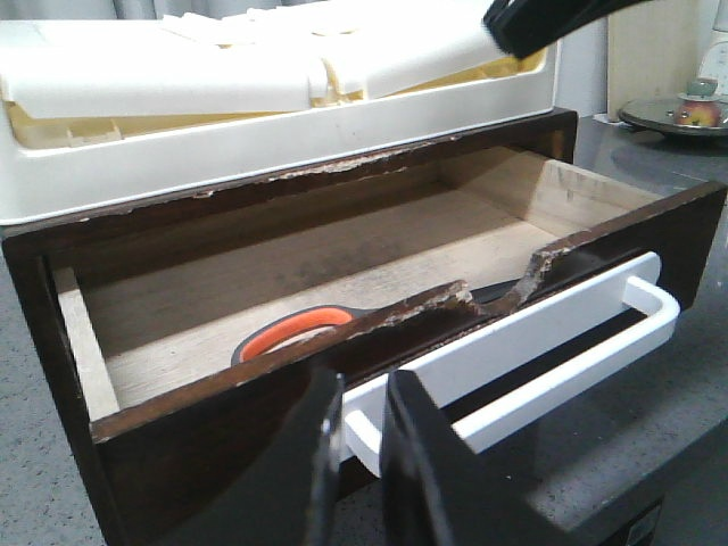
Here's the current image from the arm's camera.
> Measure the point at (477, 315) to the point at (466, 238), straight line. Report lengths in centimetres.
17.9
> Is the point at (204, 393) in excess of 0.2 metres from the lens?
nope
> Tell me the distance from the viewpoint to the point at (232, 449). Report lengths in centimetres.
18.1
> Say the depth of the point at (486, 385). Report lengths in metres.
0.236
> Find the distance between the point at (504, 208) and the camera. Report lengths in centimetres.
43.3
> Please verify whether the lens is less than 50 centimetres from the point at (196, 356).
yep
